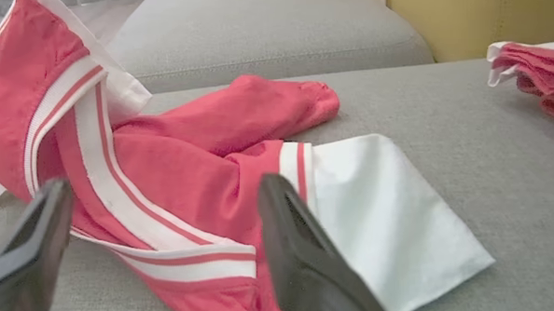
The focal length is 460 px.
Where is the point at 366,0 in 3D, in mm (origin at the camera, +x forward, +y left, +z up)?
(896, -156, 283)

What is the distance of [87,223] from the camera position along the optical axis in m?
0.23

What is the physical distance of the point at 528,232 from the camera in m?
0.27

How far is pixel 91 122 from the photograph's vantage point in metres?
0.25

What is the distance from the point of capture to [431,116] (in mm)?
380

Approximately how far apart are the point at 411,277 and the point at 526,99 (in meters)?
0.24

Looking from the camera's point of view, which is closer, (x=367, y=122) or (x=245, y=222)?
(x=245, y=222)

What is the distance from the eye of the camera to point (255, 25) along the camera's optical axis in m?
0.77

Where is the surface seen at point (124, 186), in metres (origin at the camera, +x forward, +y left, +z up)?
(0.247, 0.084, -0.018)

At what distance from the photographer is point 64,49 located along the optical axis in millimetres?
237

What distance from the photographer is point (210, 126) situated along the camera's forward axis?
0.29 meters

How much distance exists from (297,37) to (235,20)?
13.6 centimetres

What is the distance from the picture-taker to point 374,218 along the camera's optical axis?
0.791 ft

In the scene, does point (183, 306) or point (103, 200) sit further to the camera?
point (103, 200)

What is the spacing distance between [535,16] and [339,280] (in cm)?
66.7

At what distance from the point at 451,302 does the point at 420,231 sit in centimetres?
3.4

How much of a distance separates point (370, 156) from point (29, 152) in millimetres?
184

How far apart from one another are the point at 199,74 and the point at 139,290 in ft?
1.66

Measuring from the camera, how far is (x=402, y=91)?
1.421 feet

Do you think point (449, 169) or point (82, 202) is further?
point (449, 169)

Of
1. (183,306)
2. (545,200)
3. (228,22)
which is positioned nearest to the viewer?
(183,306)

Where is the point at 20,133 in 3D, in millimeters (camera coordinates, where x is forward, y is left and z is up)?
(236, 143, 13)

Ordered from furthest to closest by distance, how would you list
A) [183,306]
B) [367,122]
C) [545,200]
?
[367,122]
[545,200]
[183,306]
